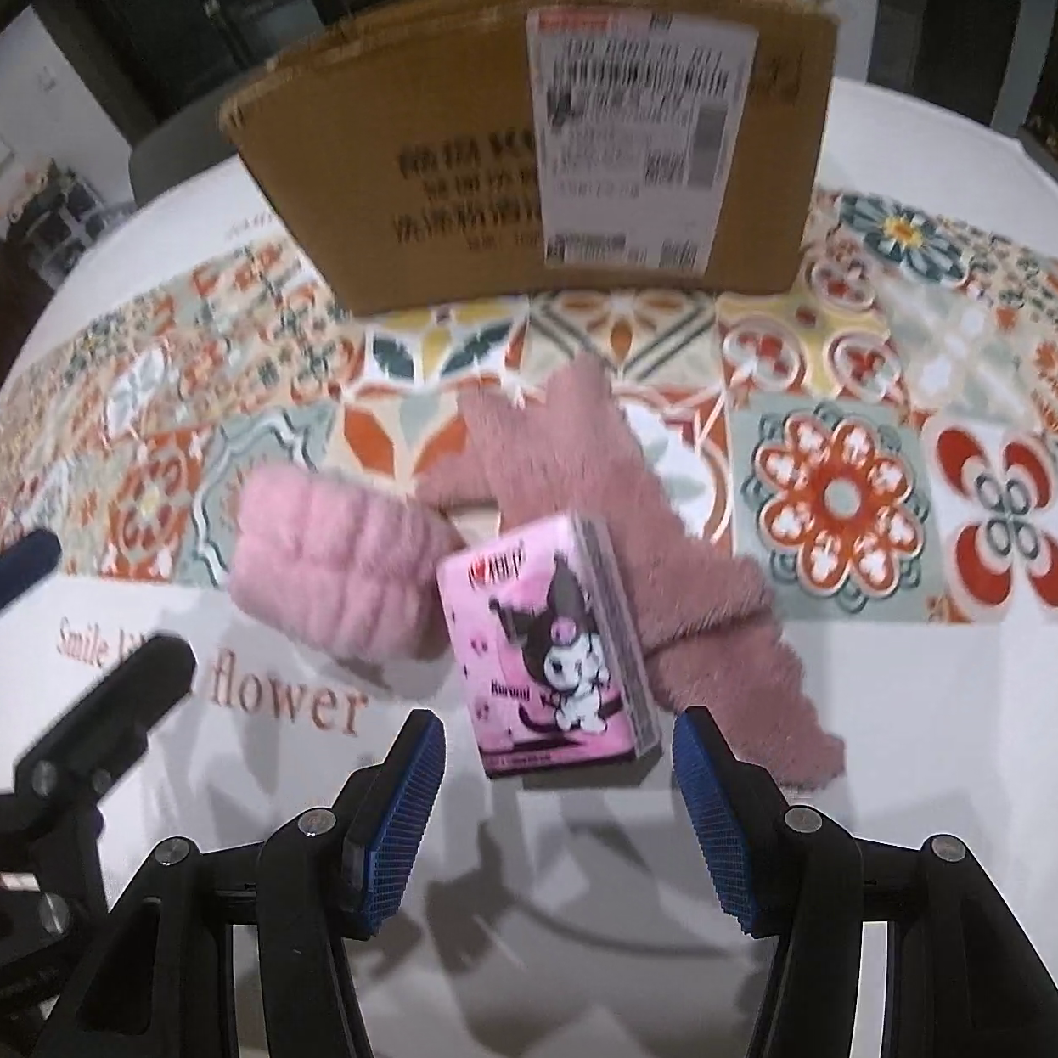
If the camera pans right, does the cardboard box seen at (362,186) leave the frame later or earlier than whatever is at the centre right now?
earlier
To slide the darker pink fuzzy cloth seen at (711,642) away from the centre of the photo, which side of it should you push on, right or left?
left
Someone directly in front of the camera, looking back at it, wants to face the darker pink fuzzy cloth seen at (711,642). Should they turn right or left?
left
